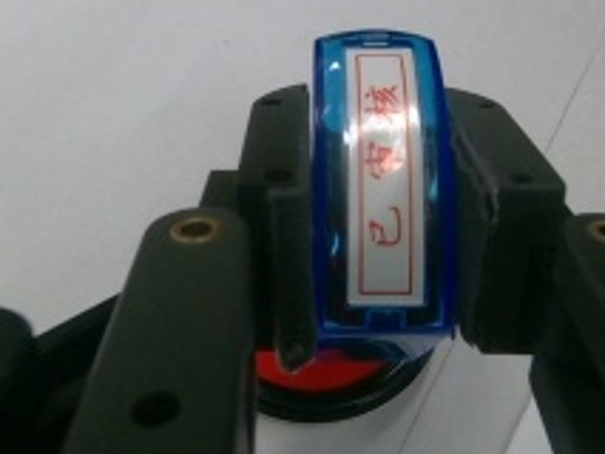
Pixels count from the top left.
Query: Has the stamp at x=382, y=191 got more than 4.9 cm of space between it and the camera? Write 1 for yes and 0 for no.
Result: 1
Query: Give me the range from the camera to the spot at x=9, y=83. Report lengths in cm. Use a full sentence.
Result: Seen from the camera, the spot at x=9, y=83 lies at a depth of 18.8 cm.
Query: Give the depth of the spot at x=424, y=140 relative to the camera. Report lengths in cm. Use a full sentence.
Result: Relative to the camera, the spot at x=424, y=140 sits at a depth of 9.9 cm.
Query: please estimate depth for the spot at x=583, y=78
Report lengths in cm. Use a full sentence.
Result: The spot at x=583, y=78 is at a depth of 20.6 cm.
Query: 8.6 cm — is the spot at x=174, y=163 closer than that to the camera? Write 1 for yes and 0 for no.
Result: 0
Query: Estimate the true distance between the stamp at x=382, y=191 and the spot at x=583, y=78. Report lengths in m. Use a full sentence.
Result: The stamp at x=382, y=191 and the spot at x=583, y=78 sit about 0.144 m from each other.
